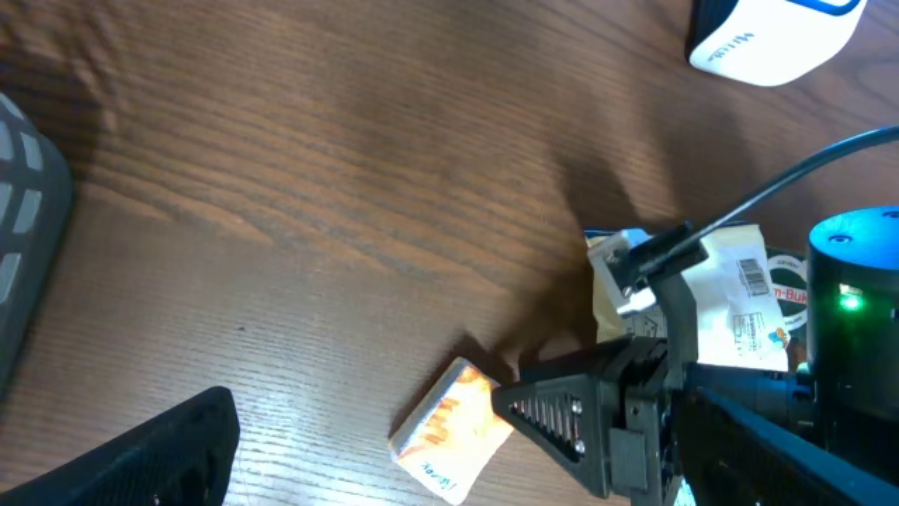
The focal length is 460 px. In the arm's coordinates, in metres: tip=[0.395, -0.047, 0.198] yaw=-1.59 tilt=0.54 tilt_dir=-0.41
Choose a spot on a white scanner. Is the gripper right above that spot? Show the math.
White scanner: at (763, 40)
Spot straight below the gripper: (380, 317)
Error right in the picture ~ 0.244 m
Error up in the picture ~ 0.187 m
Picture right, in the arm's axes = (cos(yaw), sin(yaw)) = (cos(-1.59), sin(-1.59)) = (-0.019, -1.000)
Picture up, in the arm's axes = (-sin(yaw), cos(yaw)) = (1.000, -0.019)
Move = error right * picture right + error up * picture up = 0.244 * (-0.019, -1.000) + 0.187 * (1.000, -0.019) = (0.182, -0.248) m
Goal = tip + move = (0.395, -0.047) + (0.182, -0.248) = (0.577, -0.295) m
Distance to move = sqrt(0.182**2 + (-0.248)**2) = 0.308 m
Lined up (within 0.02 m)? 0.308 >= 0.02, so no
